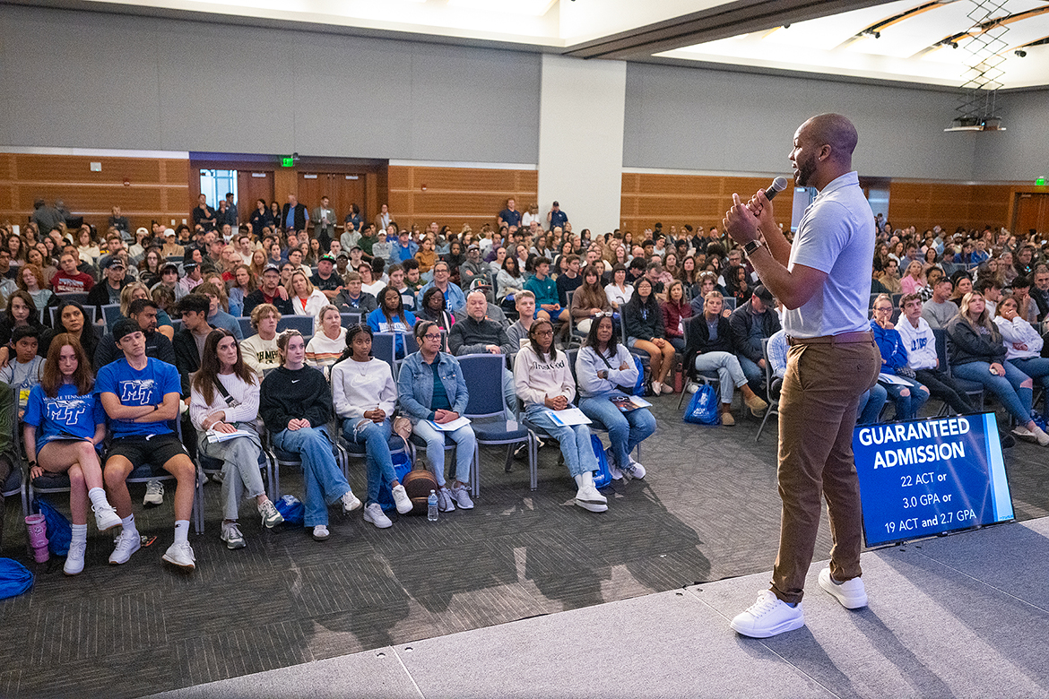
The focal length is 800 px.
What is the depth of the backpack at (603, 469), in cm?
549.2
